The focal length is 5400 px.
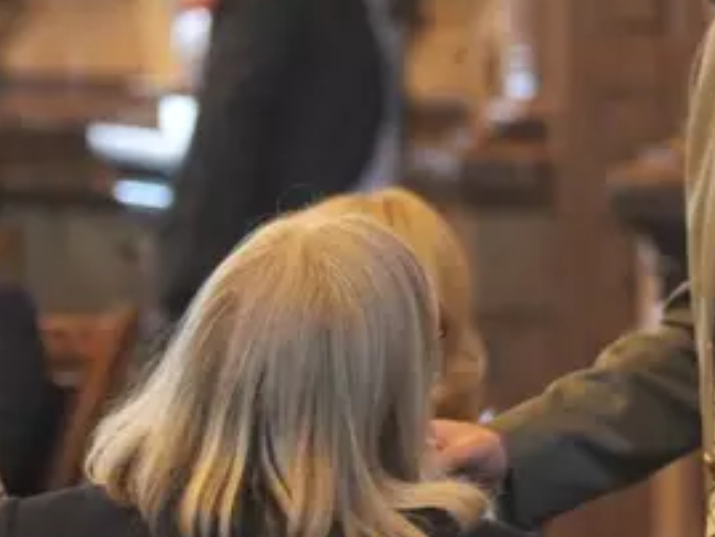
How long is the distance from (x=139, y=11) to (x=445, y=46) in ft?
8.99

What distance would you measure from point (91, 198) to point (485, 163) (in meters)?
4.11

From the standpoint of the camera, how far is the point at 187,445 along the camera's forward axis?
160 inches

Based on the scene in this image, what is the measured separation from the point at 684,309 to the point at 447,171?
492 centimetres

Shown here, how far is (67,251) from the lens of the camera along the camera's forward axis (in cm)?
1404

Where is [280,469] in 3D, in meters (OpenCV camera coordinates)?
(-0.06, 0.15, 4.06)

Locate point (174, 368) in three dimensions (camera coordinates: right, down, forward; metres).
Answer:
(-0.14, 0.08, 4.11)

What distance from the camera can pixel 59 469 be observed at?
22.4 ft

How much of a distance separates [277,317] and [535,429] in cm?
94

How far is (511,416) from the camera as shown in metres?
5.01

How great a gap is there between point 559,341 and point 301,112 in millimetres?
1702

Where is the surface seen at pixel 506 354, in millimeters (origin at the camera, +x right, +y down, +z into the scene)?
(278, 161, 10091)

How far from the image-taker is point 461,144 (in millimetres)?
10033

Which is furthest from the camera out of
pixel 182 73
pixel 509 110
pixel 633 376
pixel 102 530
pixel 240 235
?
pixel 182 73

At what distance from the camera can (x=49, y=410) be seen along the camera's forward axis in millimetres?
7058

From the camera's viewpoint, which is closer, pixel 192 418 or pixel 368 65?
pixel 192 418

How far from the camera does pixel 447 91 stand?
1185 cm

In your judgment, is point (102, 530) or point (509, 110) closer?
point (102, 530)

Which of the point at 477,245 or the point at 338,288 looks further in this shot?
the point at 477,245

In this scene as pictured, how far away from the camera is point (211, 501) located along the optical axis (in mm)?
4018

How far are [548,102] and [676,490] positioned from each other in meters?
0.76

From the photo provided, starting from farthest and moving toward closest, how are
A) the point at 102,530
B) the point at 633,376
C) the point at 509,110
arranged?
1. the point at 509,110
2. the point at 633,376
3. the point at 102,530

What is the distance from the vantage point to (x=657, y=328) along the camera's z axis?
5092 millimetres
